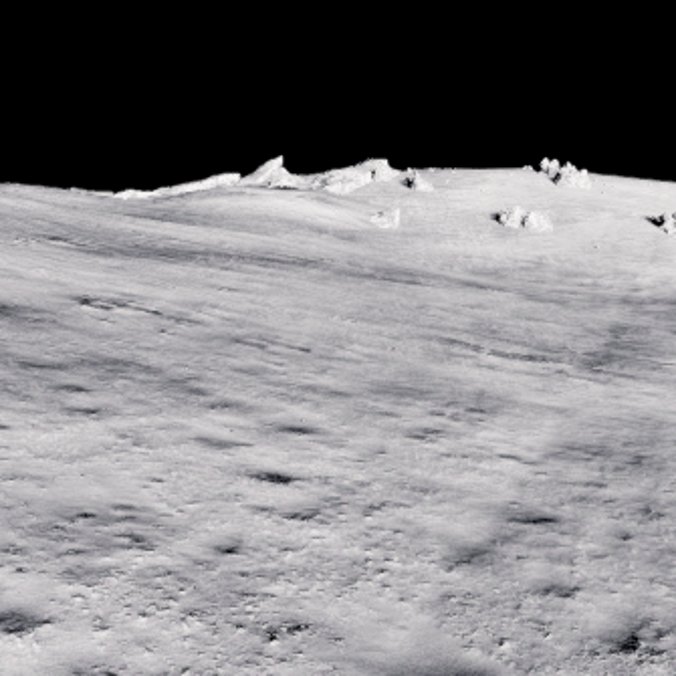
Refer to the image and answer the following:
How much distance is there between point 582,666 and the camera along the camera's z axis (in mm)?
6741

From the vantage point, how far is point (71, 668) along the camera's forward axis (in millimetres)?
5918

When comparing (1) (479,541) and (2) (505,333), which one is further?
(2) (505,333)

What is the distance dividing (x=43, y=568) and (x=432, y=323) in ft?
61.2

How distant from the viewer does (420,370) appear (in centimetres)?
1736

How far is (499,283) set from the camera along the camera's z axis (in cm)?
5174

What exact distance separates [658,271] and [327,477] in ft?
239

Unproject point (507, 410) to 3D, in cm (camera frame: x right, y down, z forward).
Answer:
(409, 169, 1531)

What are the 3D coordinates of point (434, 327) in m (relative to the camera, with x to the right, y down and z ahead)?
(3.64, -0.43, 23.61)

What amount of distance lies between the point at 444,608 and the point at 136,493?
4112mm

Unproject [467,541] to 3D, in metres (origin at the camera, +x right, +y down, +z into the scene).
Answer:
(1.81, 2.75, 9.05)

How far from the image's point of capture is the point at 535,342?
978 inches

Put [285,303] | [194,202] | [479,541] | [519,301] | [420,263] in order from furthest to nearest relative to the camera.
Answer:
1. [194,202]
2. [420,263]
3. [519,301]
4. [285,303]
5. [479,541]

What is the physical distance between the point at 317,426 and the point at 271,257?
80.1 ft

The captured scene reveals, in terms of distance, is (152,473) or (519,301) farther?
(519,301)

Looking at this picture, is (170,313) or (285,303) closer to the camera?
(170,313)

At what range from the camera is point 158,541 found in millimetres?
7881

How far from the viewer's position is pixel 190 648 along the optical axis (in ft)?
20.8

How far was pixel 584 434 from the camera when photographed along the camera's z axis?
1450 centimetres

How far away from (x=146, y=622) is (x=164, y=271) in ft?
61.7

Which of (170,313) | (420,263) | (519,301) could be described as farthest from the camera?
(420,263)

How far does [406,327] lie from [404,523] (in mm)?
13698

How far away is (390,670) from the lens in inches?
254
